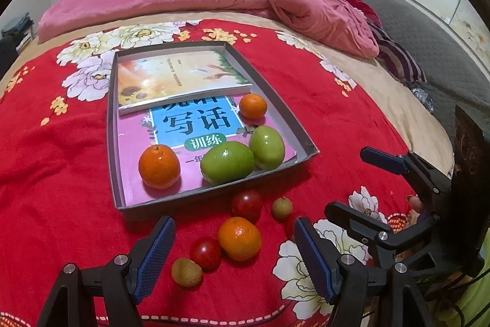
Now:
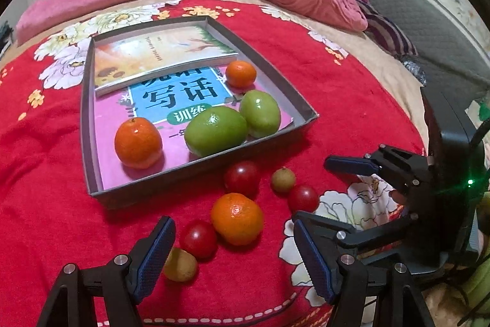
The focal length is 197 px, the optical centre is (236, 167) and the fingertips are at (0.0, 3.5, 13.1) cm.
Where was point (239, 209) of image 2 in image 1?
[242, 231]
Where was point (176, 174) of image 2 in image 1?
[191, 197]
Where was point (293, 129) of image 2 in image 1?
[295, 164]
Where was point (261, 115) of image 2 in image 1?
[267, 150]
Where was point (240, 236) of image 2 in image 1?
[241, 253]
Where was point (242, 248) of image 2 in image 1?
[241, 264]
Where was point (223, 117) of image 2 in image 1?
[234, 152]
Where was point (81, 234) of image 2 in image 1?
[102, 241]
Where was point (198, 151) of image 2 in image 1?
[211, 179]
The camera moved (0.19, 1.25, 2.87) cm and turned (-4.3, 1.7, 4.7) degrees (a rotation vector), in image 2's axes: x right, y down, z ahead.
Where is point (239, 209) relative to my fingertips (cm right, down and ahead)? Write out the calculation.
In image 1: (242, 231)
Lens distortion: small
Without the rotation = (242, 231) rotated by (4.3, -1.7, -4.7) degrees = (241, 215)
Disparity in y = 215 - 209 = 6 px, too small to triangulate
Depth ~ 14.0 cm
Right of the camera = (x - centre x) * depth / focal length = (239 - 236) * 14.0 / 197 = 0.2 cm
Down from the camera = (y - centre y) * depth / focal length = (209 - 167) * 14.0 / 197 = 3.0 cm
From the fingertips = (right, down, depth) - fingertips = (0.2, 3.0, 14.0) - (0.0, 3.5, 13.1) = (0.2, -0.5, 0.9) cm
Would the fingertips close on that exact spot? maybe
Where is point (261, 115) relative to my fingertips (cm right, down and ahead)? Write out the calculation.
In image 1: (267, 150)
Lens distortion: too large to triangulate
Depth ~ 17.4 cm
Right of the camera = (x - centre x) * depth / focal length = (261 - 236) * 17.4 / 197 = 2.2 cm
Down from the camera = (y - centre y) * depth / focal length = (115 - 167) * 17.4 / 197 = -4.6 cm
From the fingertips = (right, down, depth) - fingertips = (2.2, -4.6, 17.4) - (0.0, 3.5, 13.1) = (2.2, -8.1, 4.3) cm
Would the fingertips close on that exact spot? no
